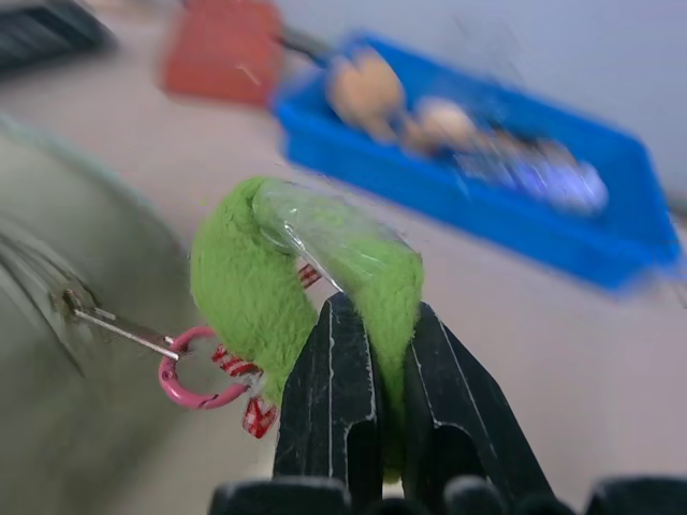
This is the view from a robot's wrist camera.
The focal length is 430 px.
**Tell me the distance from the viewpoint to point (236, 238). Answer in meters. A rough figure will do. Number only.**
0.11

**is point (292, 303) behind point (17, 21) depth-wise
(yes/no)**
no

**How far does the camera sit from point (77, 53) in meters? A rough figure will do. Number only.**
0.43

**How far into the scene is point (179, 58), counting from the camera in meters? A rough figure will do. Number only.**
0.42

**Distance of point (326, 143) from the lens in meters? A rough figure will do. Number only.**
0.37

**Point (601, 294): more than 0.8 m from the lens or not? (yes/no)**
no

